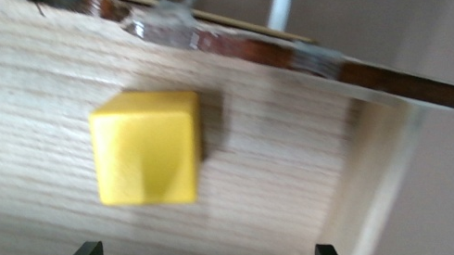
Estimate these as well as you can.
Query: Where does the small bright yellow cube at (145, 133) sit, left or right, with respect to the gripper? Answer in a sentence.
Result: To line up with the small bright yellow cube at (145, 133), the gripper must shift left.
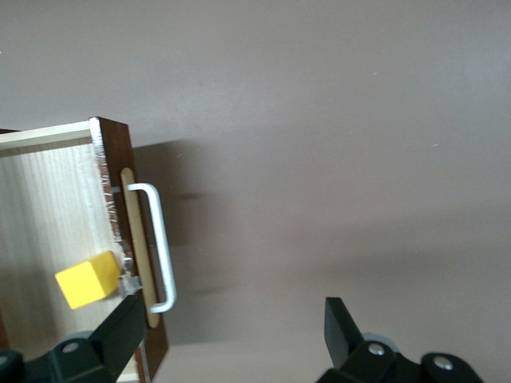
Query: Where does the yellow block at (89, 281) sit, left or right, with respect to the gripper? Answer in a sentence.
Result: To line up with the yellow block at (89, 281), the gripper must shift left.
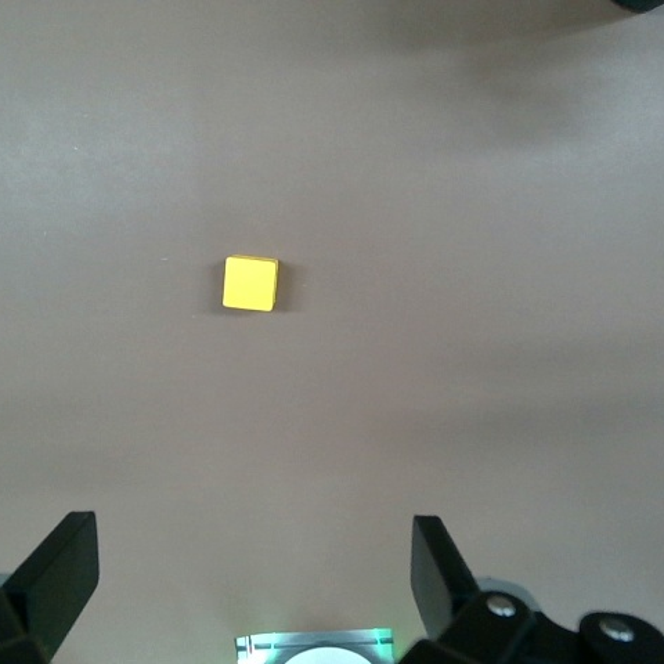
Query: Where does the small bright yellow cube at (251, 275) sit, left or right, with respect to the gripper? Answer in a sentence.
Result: To line up with the small bright yellow cube at (251, 275), the gripper must shift left.
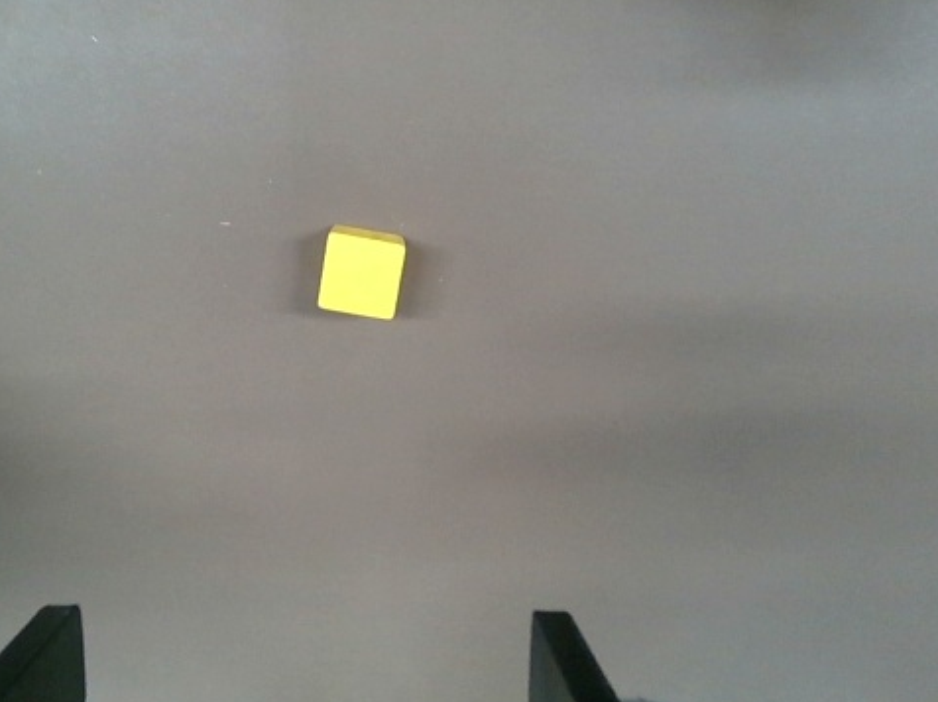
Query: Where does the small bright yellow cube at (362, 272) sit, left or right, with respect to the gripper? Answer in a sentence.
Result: To line up with the small bright yellow cube at (362, 272), the gripper must shift right.
